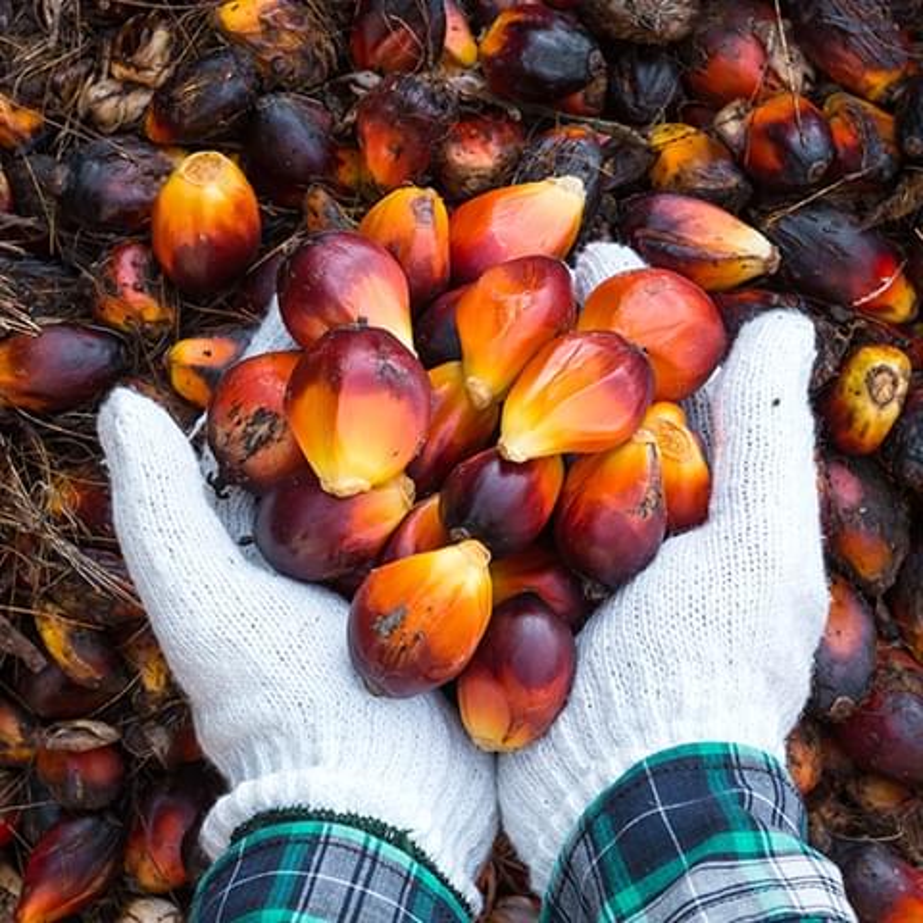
Query: Estimate the physical length of the knit cuff of glove at (354, 814) from the picture.
Result: That's around 7.5 cm.
Query: I'm wondering whether the pair of gloves is less wide than 50 cm. True or false?
Result: True.
Query: Teleop here, how wide is the orange palm fruit at (358, 408) so I can set the jaws?
Result: 3.9 cm
